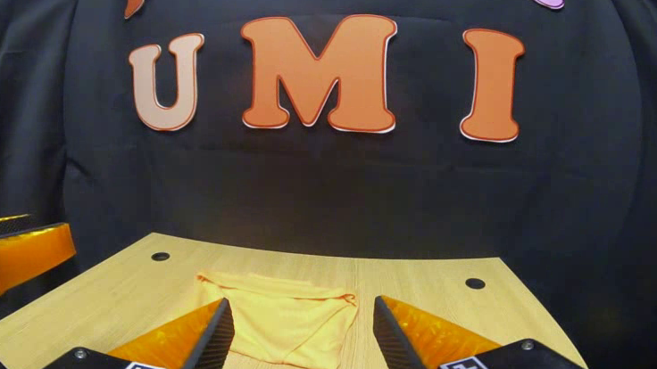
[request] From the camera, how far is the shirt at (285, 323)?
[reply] 44.8 centimeters
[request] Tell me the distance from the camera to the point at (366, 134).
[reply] 64.3 centimeters
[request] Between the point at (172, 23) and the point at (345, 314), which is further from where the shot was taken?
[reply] The point at (172, 23)
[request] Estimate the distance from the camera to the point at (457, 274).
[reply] 64.4 centimeters
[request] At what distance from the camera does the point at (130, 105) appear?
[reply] 69.6 centimeters
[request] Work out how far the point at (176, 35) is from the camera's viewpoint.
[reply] 60.0 centimeters
